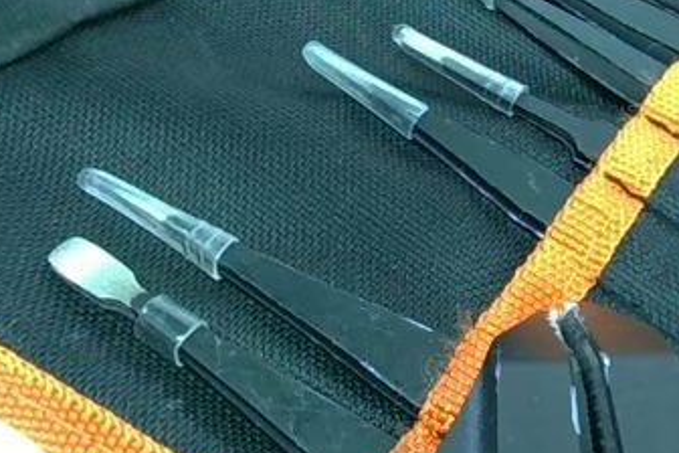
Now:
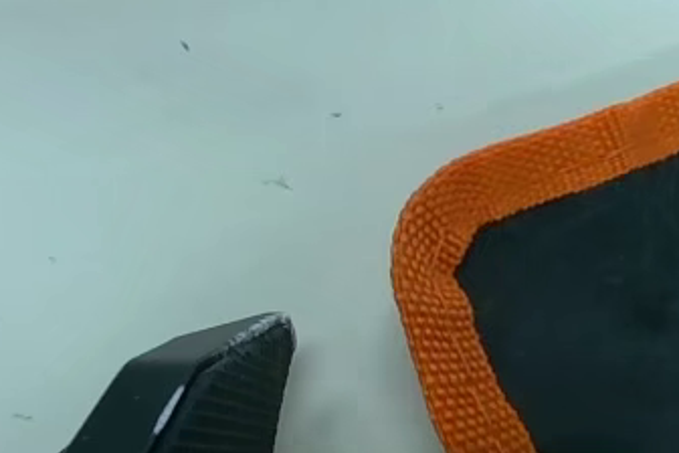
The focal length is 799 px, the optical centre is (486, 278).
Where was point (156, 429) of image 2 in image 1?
on the gripper
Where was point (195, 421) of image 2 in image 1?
on the gripper
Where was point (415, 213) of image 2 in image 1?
out of view
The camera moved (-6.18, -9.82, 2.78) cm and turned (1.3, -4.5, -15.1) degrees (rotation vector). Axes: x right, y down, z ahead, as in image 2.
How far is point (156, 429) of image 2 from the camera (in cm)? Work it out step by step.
Match in image 1: it moves with the camera, so can't triangulate
Depth by eye ≈ 6.5 cm
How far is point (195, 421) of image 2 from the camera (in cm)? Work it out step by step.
Match in image 1: it moves with the camera, so can't triangulate
Depth by eye ≈ 6.9 cm
